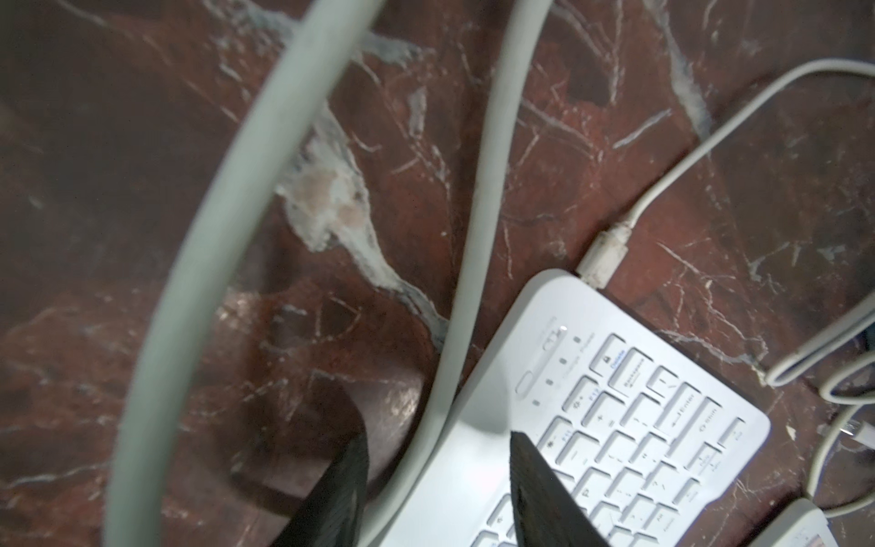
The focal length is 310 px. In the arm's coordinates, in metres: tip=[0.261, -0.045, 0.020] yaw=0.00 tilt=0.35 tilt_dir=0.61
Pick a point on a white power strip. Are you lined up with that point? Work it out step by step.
White power strip: at (797, 521)
Where the gripper would land: (435, 443)
Error right in the picture ≈ 0.205 m
Error up in the picture ≈ -0.096 m
Picture right, in the arm's axes = (cos(yaw), sin(yaw)) = (cos(0.00), sin(0.00)) = (1.000, 0.000)
Picture up, in the arm's axes = (-sin(yaw), cos(yaw)) = (0.000, 1.000)
Move = error right · picture right + error up · picture up = 0.205 · (1.000, 0.000) + (-0.096) · (0.000, 1.000) = (0.205, -0.096) m
Goal = tip + move = (0.261, -0.045) + (0.205, -0.096) = (0.466, -0.141) m
Length of the move = √(0.205² + (-0.096)²) = 0.226 m
Lined up (within 0.02 m)? 0.226 ≥ 0.02, so no
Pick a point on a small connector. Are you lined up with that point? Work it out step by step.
Small connector: at (606, 253)
Where the gripper would land: (435, 443)
Error right in the picture ≈ 0.055 m
Error up in the picture ≈ 0.053 m
Picture right, in the arm's axes = (cos(yaw), sin(yaw)) = (cos(0.00), sin(0.00)) = (1.000, 0.000)
Picture up, in the arm's axes = (-sin(yaw), cos(yaw)) = (0.000, 1.000)
Move = error right · picture right + error up · picture up = 0.055 · (1.000, 0.000) + 0.053 · (0.000, 1.000) = (0.055, 0.053) m
Goal = tip + move = (0.261, -0.045) + (0.055, 0.053) = (0.316, 0.008) m
Length of the move = √(0.055² + 0.053²) = 0.076 m
Lined up (within 0.02 m)? 0.076 ≥ 0.02, so no
